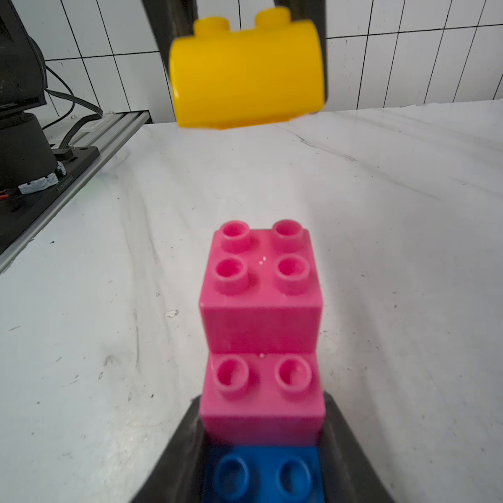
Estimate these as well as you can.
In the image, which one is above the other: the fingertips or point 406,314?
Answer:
Point 406,314.
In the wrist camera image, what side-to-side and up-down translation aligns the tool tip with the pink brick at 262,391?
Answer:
Left: 0 mm, then up: 26 mm.
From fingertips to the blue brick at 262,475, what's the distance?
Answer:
Roughly 23 mm.
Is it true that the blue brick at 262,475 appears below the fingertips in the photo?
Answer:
Yes.
